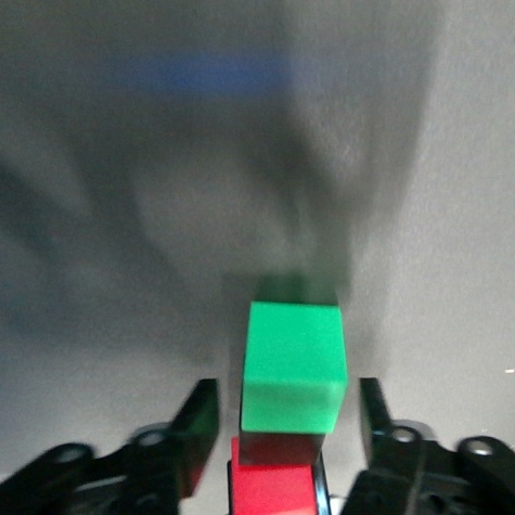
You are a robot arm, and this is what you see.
gripper aperture needed for the green cube?
a. 0.9 centimeters
b. 3.2 centimeters
c. 1.7 centimeters
d. 6.1 centimeters
Answer: b
At what distance from the camera does the green cube appear?
a. 12.9 centimeters
b. 21.7 centimeters
c. 36.4 centimeters
d. 61.2 centimeters
Answer: a
